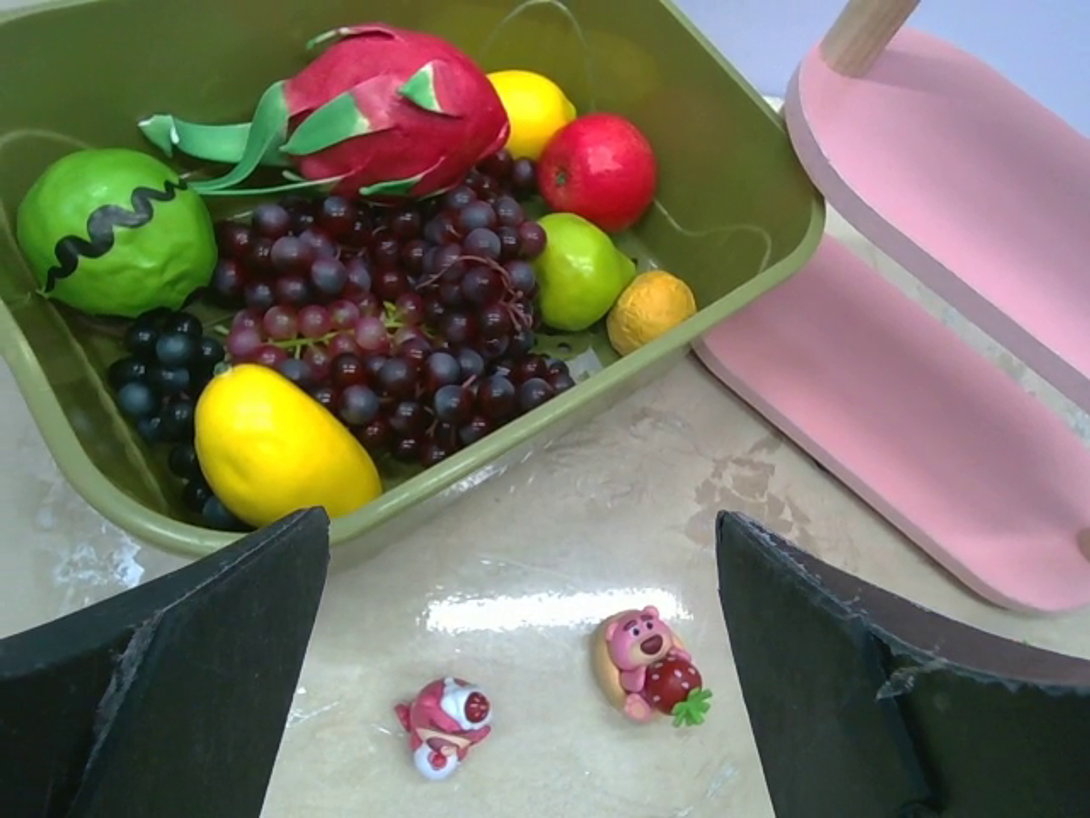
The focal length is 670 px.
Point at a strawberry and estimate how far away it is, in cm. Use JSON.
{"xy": [675, 691], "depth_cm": 34.6}
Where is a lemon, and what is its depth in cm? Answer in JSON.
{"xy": [278, 455], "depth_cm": 28.7}
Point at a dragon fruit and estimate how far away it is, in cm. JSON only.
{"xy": [392, 115], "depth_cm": 34.1}
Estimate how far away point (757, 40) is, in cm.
60.4
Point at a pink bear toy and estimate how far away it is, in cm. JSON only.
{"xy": [448, 716], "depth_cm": 31.1}
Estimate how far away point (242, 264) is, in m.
0.360
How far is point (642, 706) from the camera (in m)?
0.360
